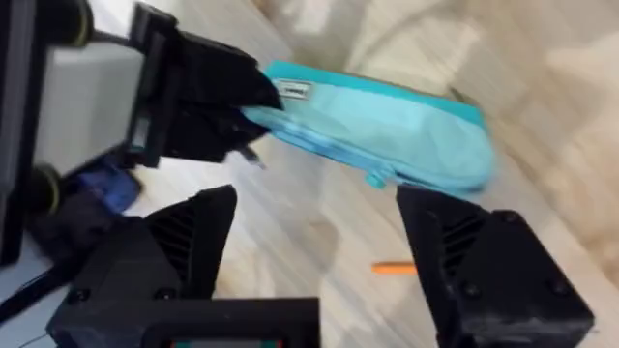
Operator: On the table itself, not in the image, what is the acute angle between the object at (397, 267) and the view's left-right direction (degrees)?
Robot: 15
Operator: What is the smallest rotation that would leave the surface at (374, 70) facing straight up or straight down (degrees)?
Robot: 0
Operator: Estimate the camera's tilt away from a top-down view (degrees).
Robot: 30
